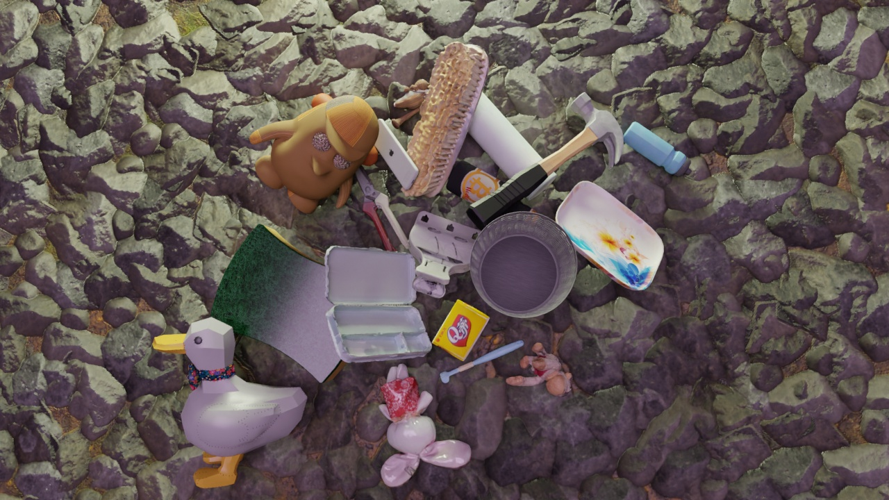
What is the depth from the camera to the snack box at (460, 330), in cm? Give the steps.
Opposite edges: (474, 307), (447, 352)
Physical span across the line of sight ~ 8.7 cm
Apparent span = sqrt((474 - 447)**2 + (352 - 307)**2) = 52 px
Focal length ~ 640 px
Depth = focal length * physical span / apparent span = 640 * 8.7 / 52 = 107.1 cm
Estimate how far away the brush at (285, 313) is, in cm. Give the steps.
Opposite edges: (216, 290), (343, 364)
Physical span across the line of sight ~ 25.3 cm
Apparent span = sqrt((343 - 216)**2 + (364 - 290)**2) = 147 px
Depth = focal length * physical span / apparent span = 640 * 25.3 / 147 = 110.1 cm
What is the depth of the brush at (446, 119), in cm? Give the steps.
Opposite edges: (469, 44), (418, 197)
Physical span across the line of sight ~ 27.0 cm
Apparent span = sqrt((469 - 418)**2 + (197 - 44)**2) = 161 px
Depth = focal length * physical span / apparent span = 640 * 27.0 / 161 = 107.3 cm
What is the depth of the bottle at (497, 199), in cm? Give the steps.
Opposite edges: (448, 178), (547, 177)
Physical span across the line of sight ~ 16.9 cm
Apparent span = sqrt((547 - 448)**2 + (178 - 177)**2) = 99 px
Depth = focal length * physical span / apparent span = 640 * 16.9 / 99 = 109.3 cm
